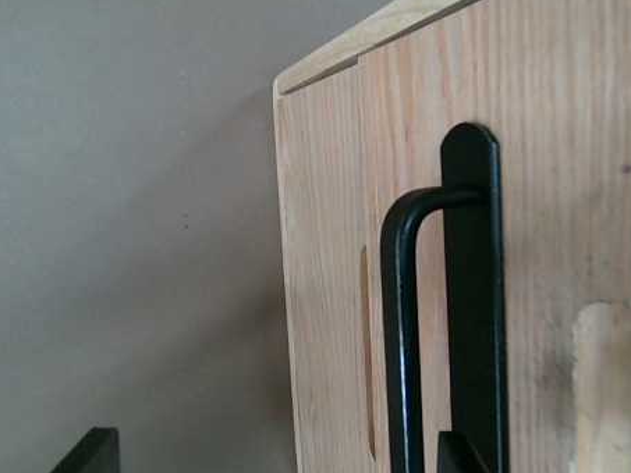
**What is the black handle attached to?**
A light wooden panel

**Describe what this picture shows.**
A close view from a gripper shows a black handle mounted on a light wooden cabinet-like piece, with a plain grey surface to the left.

**What distance separates the point at (x=562, y=162) from the camera?**
5.3 inches

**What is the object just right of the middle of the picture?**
It is a black handle with a long back plate.

**How much distance separates the camera from the point at (x=2, y=351)?**
14.0 inches

**Does the point at (x=410, y=120) appear closer to the camera than the point at (x=238, y=425) in this picture?**
yes

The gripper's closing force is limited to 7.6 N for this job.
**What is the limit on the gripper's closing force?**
The closing force is limited to 7.6 N.

